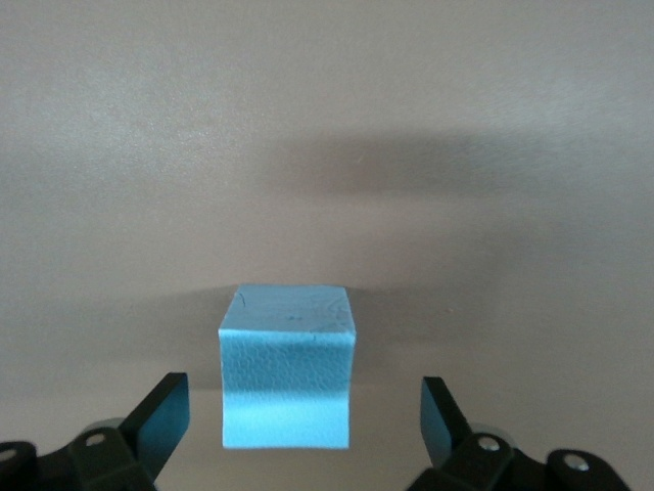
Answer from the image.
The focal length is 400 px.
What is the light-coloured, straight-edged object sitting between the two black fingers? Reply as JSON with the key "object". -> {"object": "blue block"}
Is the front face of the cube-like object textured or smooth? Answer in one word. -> Textured
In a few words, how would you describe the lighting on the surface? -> Dim and uneven, with soft shadows
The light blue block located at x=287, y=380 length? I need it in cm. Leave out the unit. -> 7.9
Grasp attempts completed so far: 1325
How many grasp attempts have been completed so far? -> So far, 1325 grasp attempts have been completed.
